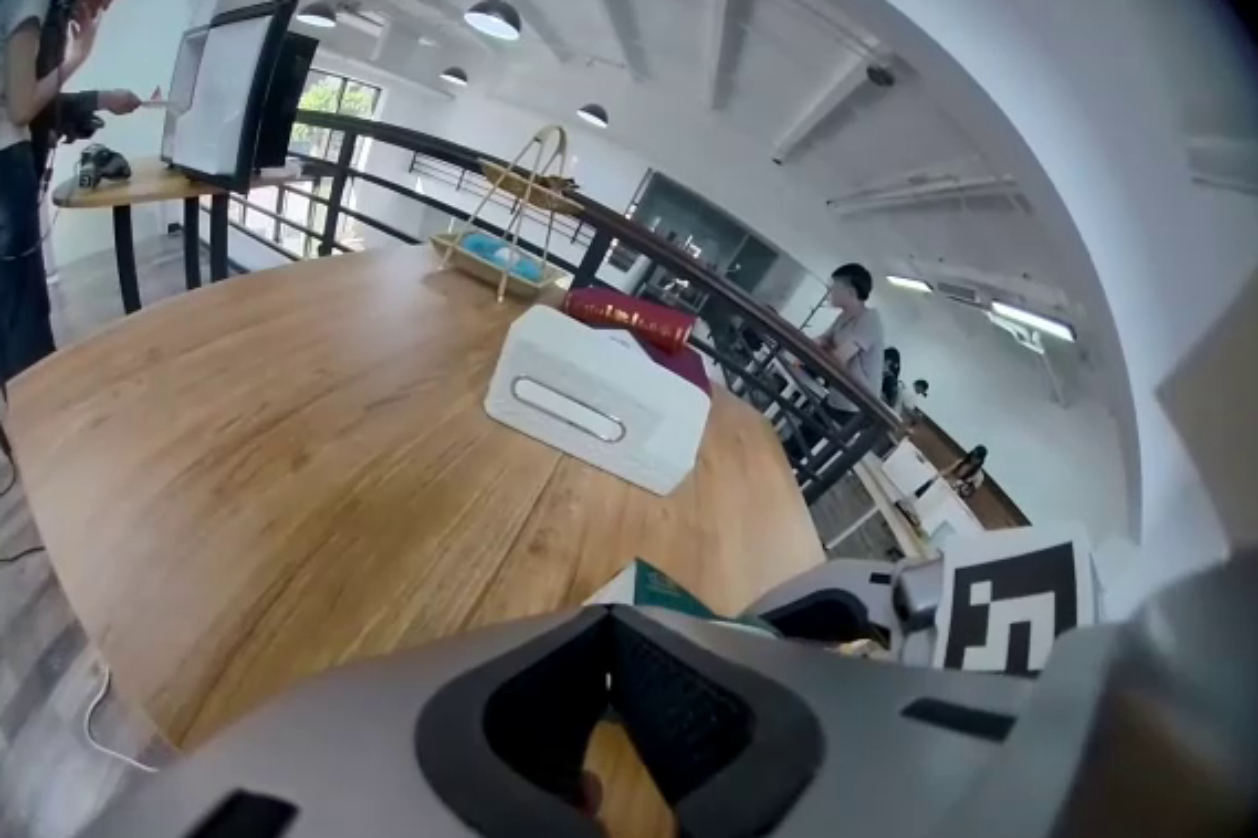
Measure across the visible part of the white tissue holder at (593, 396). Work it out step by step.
Actual size ~ 24.1 cm
Edges: (502, 350), (699, 440)
Apparent size = sqrt((699 - 502)**2 + (440 - 350)**2) = 217 px
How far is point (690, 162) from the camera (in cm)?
434.5
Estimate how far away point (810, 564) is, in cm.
45.9
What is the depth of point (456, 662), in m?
0.07
